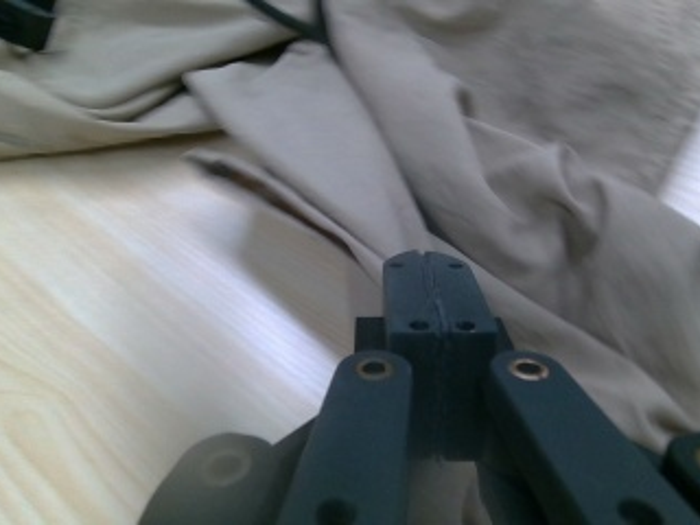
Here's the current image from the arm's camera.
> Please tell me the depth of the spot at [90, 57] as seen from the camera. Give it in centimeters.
27.0
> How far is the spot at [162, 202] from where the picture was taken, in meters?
0.217
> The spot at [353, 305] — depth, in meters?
0.179
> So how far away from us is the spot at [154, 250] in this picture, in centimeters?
20.2
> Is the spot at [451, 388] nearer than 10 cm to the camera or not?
yes
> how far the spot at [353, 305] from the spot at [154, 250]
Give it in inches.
3.5
